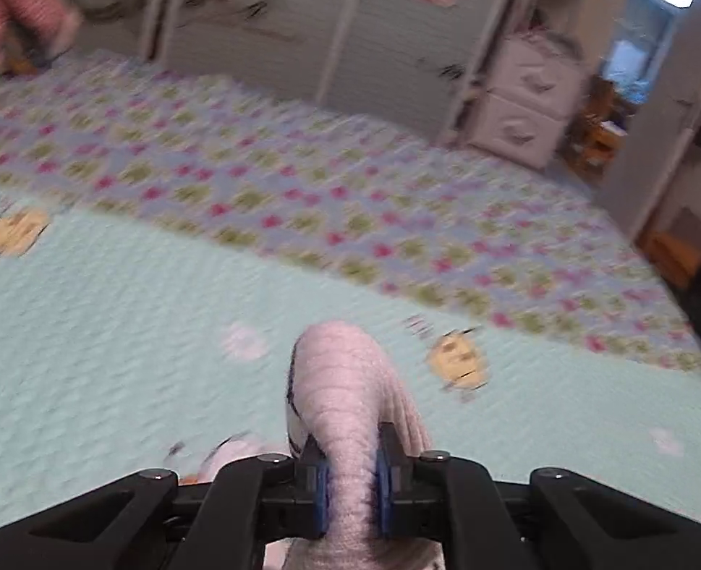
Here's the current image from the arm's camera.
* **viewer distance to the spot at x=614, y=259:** 108.7 cm
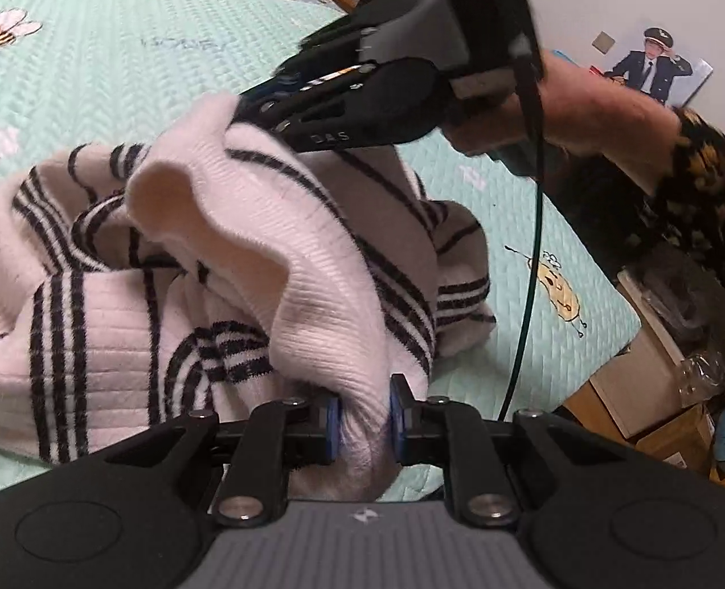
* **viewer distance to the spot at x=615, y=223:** 116.7 cm
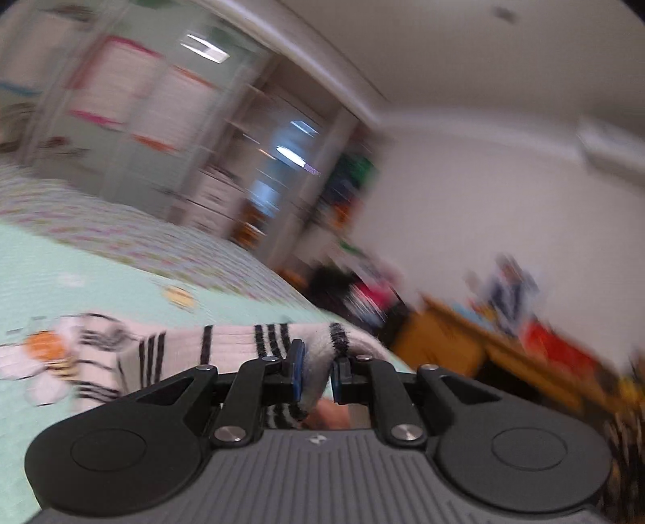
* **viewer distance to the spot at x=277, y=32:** 181.5 cm
